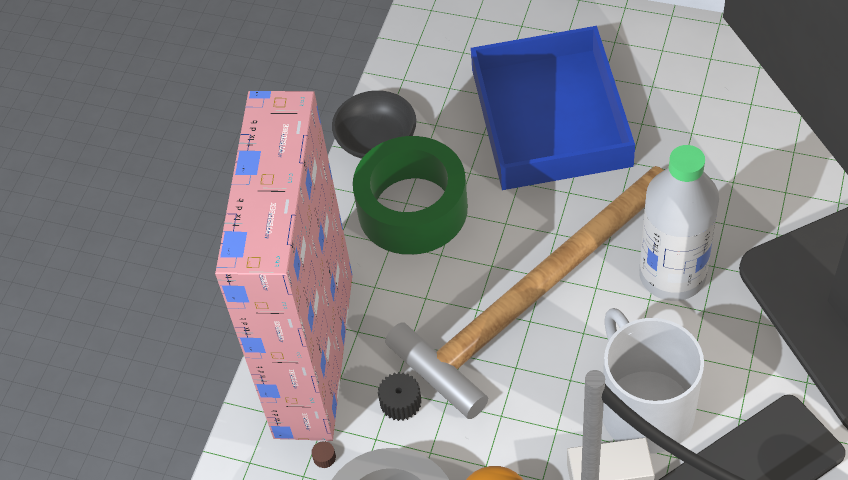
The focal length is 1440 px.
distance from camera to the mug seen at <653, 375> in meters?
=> It's roughly 1.31 metres from the lens.
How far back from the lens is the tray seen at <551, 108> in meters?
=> The tray seen at <551, 108> sits about 1.50 metres away.
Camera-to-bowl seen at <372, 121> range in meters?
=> The depth is 1.50 metres.
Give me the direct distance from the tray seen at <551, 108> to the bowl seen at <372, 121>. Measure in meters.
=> Looks like 0.19 metres.
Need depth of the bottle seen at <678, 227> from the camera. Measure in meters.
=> It's roughly 1.26 metres from the lens.
